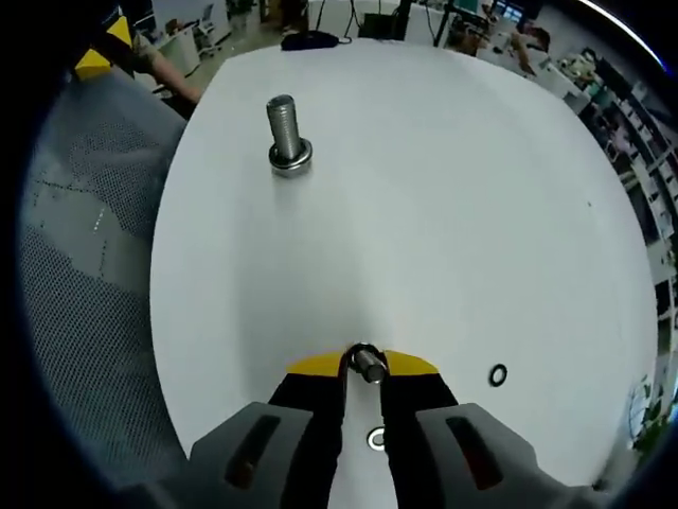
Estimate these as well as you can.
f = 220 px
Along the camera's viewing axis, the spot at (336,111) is 8.3 inches out.
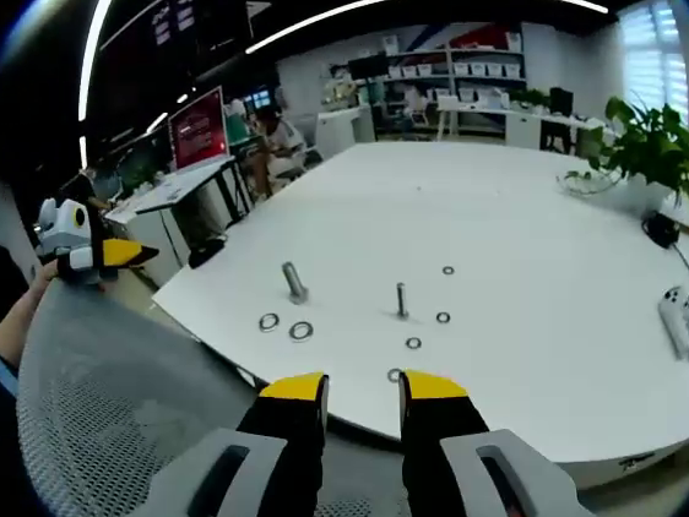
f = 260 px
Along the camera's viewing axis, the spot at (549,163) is 28.2 inches out.
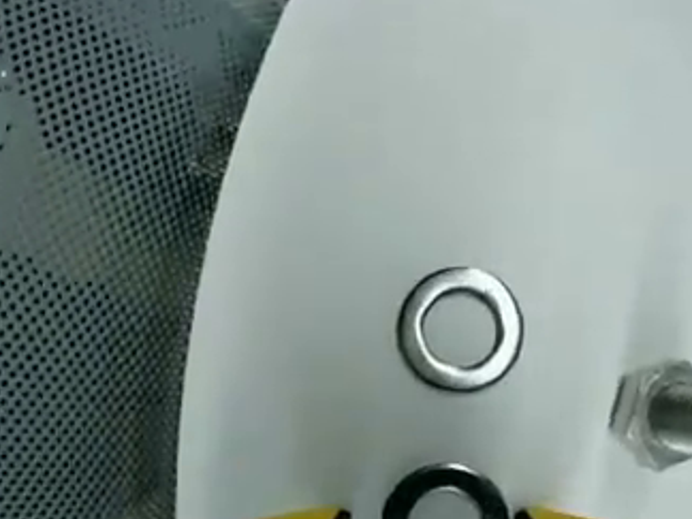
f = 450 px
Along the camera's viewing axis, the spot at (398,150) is 5.8 inches out.
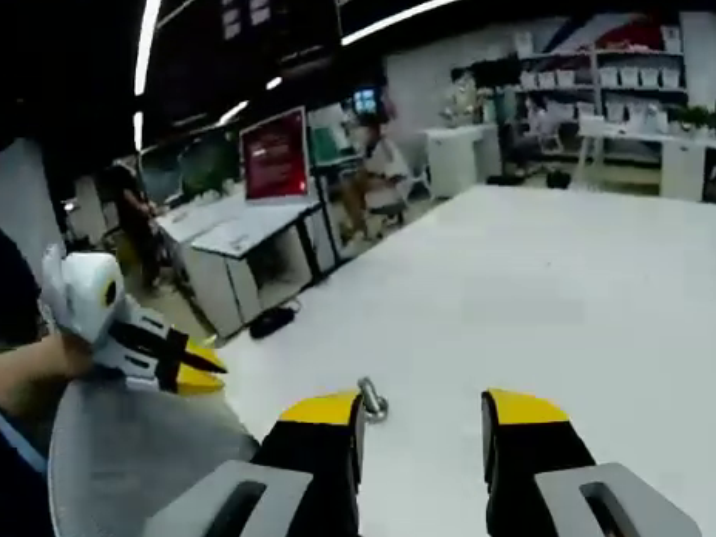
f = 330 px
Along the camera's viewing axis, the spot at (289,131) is 32.5 inches out.
